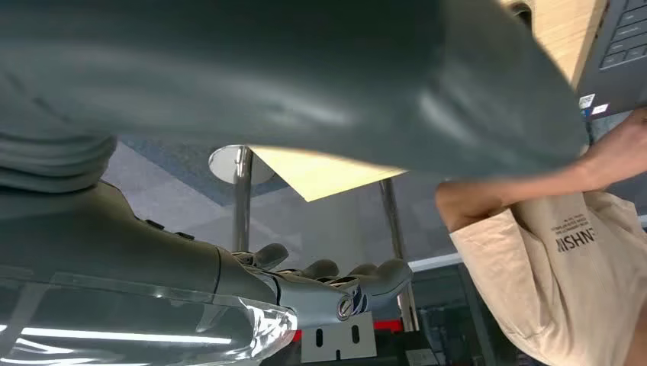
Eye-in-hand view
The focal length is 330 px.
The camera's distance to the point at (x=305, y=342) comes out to 86.8 centimeters.
